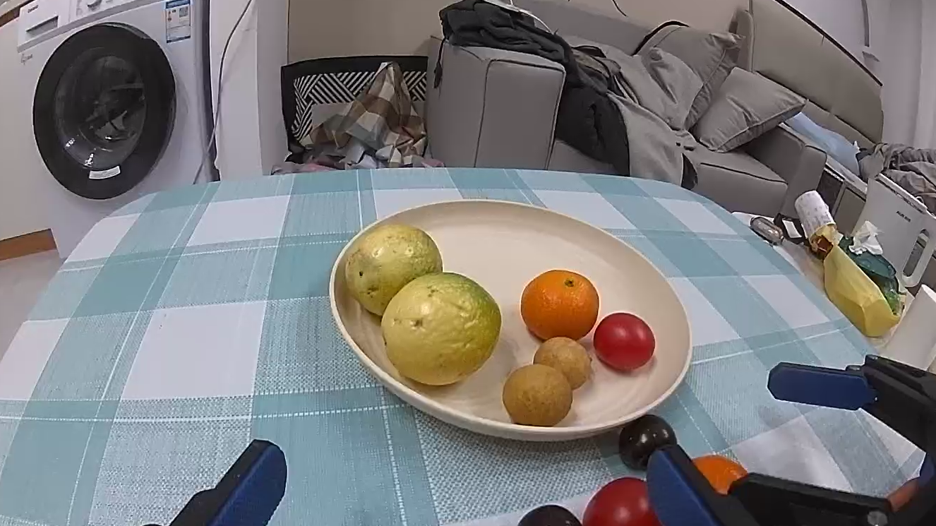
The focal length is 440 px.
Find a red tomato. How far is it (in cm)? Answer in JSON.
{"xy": [624, 339], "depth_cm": 20.4}
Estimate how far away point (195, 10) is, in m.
0.660
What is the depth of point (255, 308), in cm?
23.0
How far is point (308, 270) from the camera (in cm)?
26.3
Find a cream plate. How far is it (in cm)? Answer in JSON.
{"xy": [502, 244], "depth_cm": 29.4}
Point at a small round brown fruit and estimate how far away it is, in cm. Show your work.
Position in the image: (538, 394)
Endpoints: (502, 395), (571, 395)
Apparent span = 571 − 502 = 69 px
Real span ≈ 2.8 cm
Depth = focal length × real span ÷ apparent span = 440 × 2.8 ÷ 69 = 17.9 cm
